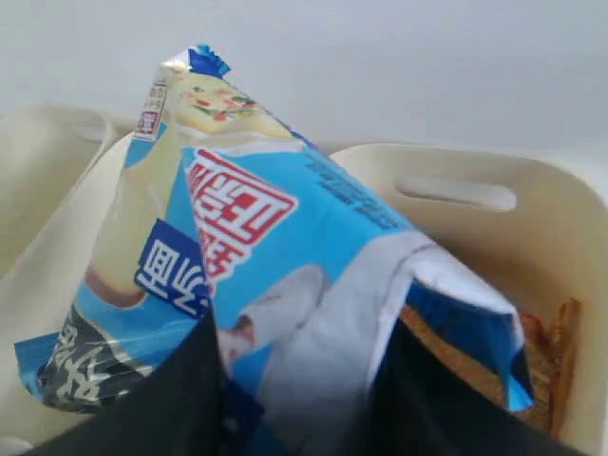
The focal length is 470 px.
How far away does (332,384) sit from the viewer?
82mm

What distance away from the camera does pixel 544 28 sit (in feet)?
0.605

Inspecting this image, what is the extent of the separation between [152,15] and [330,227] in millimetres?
250

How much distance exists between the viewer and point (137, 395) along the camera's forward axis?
0.247ft

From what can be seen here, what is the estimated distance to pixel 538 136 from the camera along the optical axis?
0.771ft

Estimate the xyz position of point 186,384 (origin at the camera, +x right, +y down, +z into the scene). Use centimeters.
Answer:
(-1.9, 3.0, 7.9)

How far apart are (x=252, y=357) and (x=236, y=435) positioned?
0.59 inches

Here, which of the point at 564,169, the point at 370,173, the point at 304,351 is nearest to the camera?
the point at 304,351

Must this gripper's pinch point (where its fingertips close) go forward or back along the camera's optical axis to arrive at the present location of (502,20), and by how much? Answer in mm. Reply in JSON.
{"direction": "forward", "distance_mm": 69}

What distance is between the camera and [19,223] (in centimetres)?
49.1

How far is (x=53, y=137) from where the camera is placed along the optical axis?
0.488 meters

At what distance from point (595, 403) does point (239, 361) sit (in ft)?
0.561

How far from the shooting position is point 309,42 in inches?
9.69

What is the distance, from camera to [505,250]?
308 mm

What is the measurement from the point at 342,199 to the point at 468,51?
0.147m

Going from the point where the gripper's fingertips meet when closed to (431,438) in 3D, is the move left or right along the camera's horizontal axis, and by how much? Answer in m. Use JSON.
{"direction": "right", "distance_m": 0.018}

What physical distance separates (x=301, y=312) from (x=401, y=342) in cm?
2.3

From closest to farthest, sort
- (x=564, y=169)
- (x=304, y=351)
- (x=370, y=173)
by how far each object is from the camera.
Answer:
1. (x=304, y=351)
2. (x=564, y=169)
3. (x=370, y=173)

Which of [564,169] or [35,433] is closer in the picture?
[564,169]

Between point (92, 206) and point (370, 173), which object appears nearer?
point (370, 173)

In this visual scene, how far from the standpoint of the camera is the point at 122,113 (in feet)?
1.376

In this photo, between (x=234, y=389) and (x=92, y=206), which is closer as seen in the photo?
(x=234, y=389)

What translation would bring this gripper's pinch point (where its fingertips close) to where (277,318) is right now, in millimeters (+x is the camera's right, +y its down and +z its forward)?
(-4, -12, -36)

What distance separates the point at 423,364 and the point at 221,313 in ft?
0.126

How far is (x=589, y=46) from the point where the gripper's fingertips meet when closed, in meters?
0.159

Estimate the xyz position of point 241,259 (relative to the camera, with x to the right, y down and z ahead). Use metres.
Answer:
(-0.012, 0.011, 0.094)

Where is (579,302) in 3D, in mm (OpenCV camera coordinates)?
(129, 45, 220)
